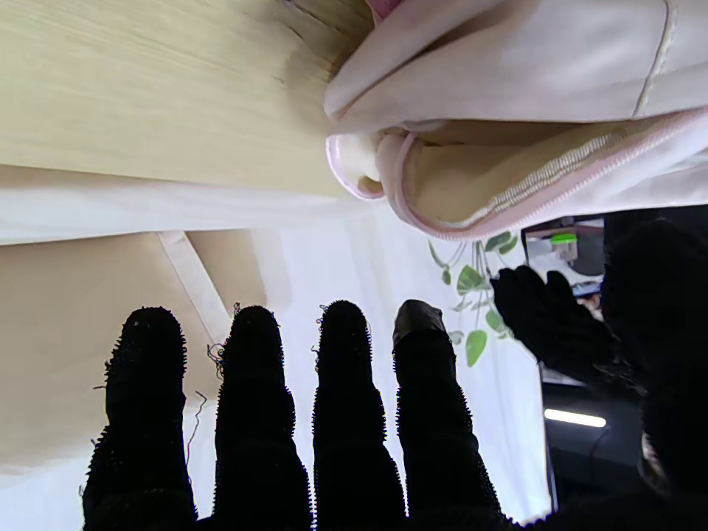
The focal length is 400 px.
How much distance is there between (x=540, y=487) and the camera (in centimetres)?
113.9

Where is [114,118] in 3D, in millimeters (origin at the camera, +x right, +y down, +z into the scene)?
(-186, -114, 308)

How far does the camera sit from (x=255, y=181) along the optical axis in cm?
51.6

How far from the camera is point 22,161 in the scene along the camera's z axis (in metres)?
0.368

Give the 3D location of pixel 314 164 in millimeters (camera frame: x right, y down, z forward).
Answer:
(-48, -121, 482)

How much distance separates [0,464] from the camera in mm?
336

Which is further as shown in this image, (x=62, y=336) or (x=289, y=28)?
(x=62, y=336)

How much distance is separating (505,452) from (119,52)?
1.158 meters

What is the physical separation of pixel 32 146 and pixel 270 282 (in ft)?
1.019

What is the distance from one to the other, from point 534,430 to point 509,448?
5.53 inches

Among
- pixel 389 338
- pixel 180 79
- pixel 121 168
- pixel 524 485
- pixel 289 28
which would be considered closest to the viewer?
pixel 289 28

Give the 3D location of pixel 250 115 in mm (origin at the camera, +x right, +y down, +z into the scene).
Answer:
(-85, -123, 329)

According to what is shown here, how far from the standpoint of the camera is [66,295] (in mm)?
403

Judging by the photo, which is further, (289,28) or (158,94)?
(158,94)

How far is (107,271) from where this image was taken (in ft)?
1.418

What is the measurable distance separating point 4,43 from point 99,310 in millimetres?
280

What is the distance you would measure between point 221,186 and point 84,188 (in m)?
0.150

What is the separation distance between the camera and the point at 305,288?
0.618 m

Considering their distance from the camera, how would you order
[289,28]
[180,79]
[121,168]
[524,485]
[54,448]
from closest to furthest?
1. [289,28]
2. [180,79]
3. [54,448]
4. [121,168]
5. [524,485]

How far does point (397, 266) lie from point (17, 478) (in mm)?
629

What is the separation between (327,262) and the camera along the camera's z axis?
0.666 metres

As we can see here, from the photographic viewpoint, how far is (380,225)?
80.3 centimetres

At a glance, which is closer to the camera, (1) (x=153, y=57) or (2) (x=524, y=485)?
(1) (x=153, y=57)
